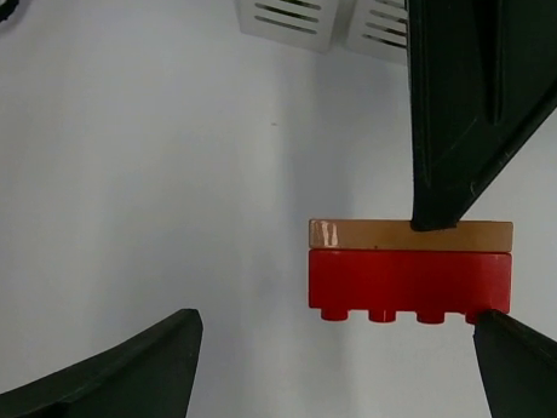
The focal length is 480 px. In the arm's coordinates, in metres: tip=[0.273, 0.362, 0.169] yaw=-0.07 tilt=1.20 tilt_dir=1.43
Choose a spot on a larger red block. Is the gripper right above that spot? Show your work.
Larger red block: at (431, 284)
Spot straight below the gripper: (334, 328)
Error right in the picture ~ 0.028 m
Error up in the picture ~ 0.012 m
Picture right, in the arm's axes = (cos(yaw), sin(yaw)) = (cos(-0.07), sin(-0.07)) = (0.998, -0.070)
Picture up, in the arm's axes = (-sin(yaw), cos(yaw)) = (0.070, 0.998)
Move = error right * picture right + error up * picture up = 0.028 * (0.998, -0.070) + 0.012 * (0.070, 0.998) = (0.029, 0.010) m
Goal = tip + move = (0.273, 0.362) + (0.029, 0.010) = (0.302, 0.372) m
Length of the move = sqrt(0.029**2 + 0.010**2) = 0.031 m
Lined up (within 0.02 m)? 0.031 >= 0.02, so no
